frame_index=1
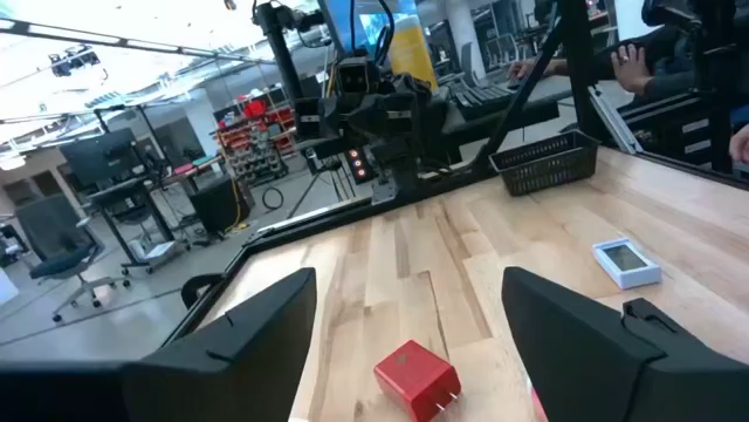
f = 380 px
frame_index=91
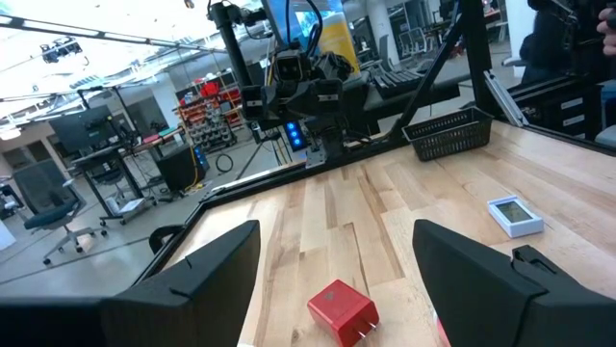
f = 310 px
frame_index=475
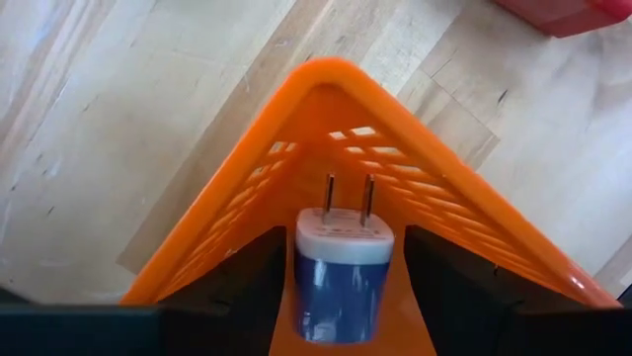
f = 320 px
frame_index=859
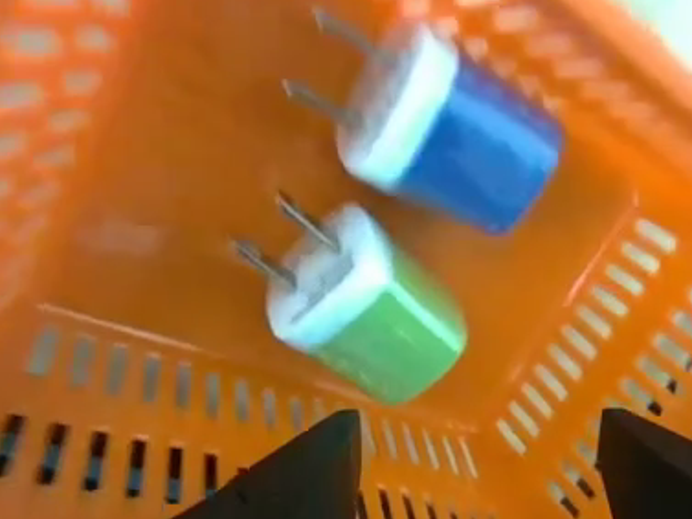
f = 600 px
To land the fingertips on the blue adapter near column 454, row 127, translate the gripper 0.006 m left, 0.053 m up and 0.013 m forward.
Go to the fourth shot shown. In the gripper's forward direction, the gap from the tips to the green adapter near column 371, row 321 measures 0.021 m.
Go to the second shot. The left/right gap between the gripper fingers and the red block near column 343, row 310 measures 0.019 m right.
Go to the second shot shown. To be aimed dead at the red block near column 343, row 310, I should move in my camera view down.
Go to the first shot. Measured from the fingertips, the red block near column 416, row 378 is 0.207 m away.
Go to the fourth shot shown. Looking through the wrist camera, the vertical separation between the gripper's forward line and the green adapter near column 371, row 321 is 0.014 m up.
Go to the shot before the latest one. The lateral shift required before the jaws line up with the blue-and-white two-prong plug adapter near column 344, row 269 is 0.004 m left.
